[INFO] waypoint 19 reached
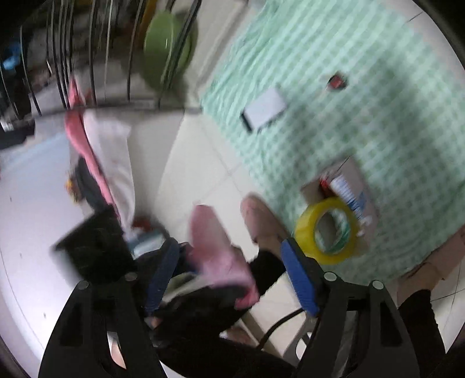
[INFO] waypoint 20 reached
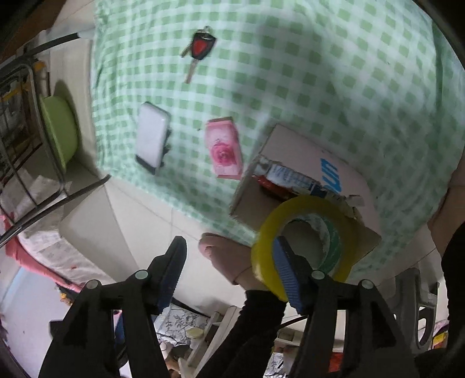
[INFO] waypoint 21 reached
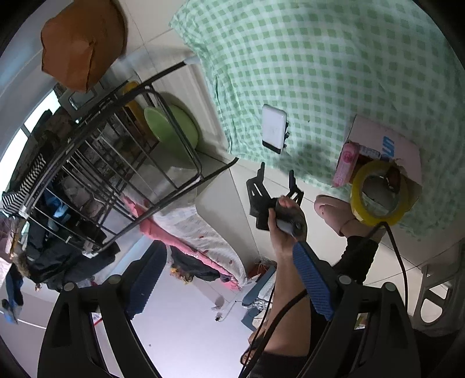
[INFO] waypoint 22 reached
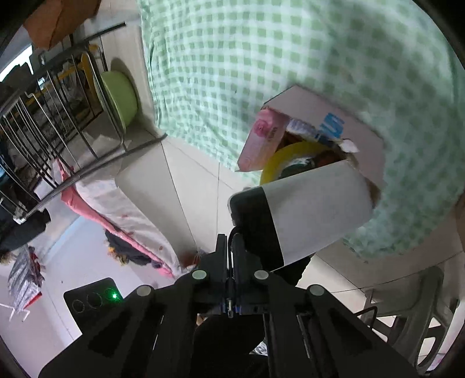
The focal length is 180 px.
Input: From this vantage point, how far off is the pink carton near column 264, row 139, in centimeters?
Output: I'd say 18 centimeters.
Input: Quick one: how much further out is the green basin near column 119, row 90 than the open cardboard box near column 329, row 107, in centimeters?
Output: The gap is 32 centimeters.
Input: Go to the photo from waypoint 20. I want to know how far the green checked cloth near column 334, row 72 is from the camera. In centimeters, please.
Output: Roughly 13 centimeters.
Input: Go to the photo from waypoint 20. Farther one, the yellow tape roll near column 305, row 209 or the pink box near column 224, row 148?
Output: It would be the pink box.
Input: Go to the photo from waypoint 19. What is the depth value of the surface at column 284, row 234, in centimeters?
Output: Somewhere near 48 centimeters.
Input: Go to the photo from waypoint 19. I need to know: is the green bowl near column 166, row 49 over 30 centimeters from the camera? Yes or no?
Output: yes
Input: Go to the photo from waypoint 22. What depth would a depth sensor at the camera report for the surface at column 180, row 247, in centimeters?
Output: 157 centimeters, roughly.
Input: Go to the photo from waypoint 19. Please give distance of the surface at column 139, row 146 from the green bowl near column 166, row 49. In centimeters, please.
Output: Estimated: 45 centimeters.
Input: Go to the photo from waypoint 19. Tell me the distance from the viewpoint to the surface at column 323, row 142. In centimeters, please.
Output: Close to 31 centimeters.
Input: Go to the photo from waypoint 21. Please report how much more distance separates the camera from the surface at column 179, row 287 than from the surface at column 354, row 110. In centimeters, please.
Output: Depth difference is 207 centimeters.
